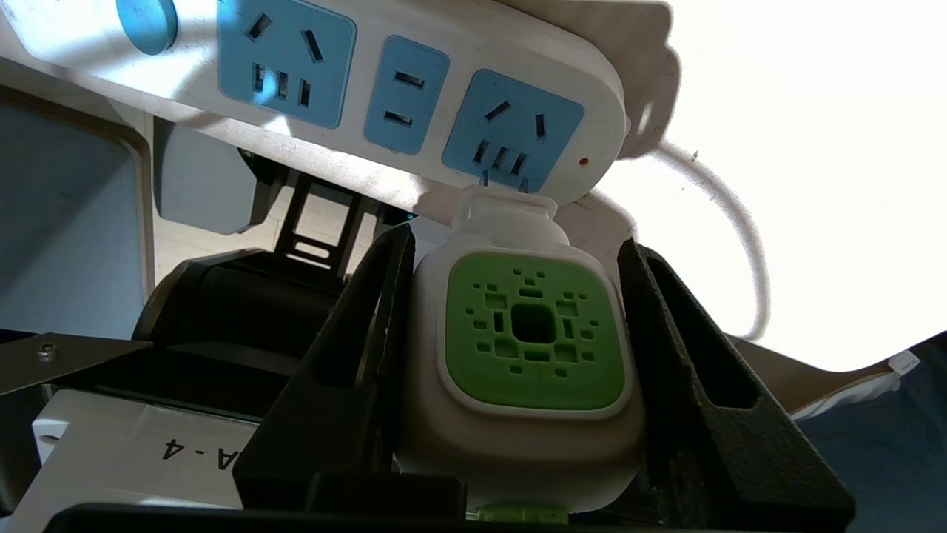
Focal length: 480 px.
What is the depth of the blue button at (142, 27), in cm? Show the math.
Actual size ~ 1.5 cm
Edges: (123, 27), (177, 27)
Size in pixels = 177 - 123 = 54 px
Distance = focal length * actual size / size in pixels = 480 * 1.5 / 54 = 13.3 cm
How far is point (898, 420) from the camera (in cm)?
84.7
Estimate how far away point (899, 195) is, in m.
0.195
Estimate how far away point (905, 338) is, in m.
0.259
